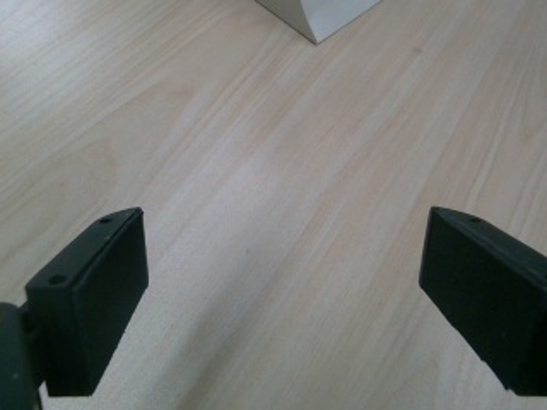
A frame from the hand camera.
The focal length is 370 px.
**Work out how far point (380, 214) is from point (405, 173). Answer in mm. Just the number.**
30

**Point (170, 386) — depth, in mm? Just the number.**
141

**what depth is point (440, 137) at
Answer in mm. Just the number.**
213

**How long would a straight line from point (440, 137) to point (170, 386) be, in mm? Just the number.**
186

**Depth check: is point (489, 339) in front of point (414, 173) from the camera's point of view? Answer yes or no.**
yes

